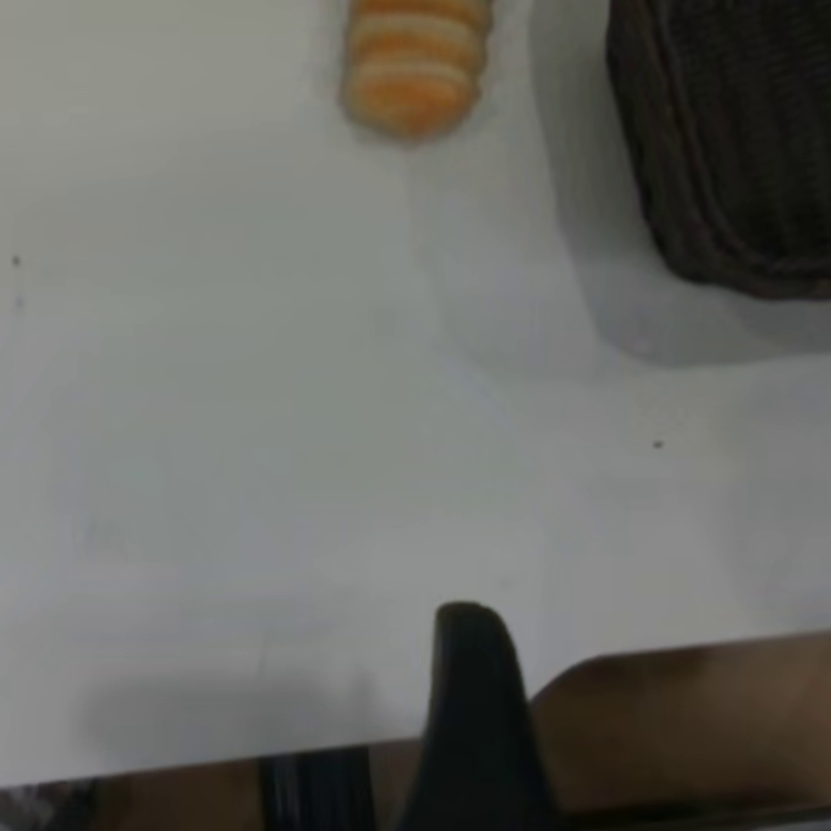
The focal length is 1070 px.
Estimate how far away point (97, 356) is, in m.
0.488
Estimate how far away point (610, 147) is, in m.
0.510
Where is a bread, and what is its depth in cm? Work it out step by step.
Location: (414, 62)
Edge pixels: (344, 70), (483, 70)
Size in the image = 483 - 344 = 139 px
Real size ~ 6.2 cm
Depth = focal length * real size / size in the image = 1070 * 6.2 / 139 = 47.7 cm
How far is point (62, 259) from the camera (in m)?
0.497
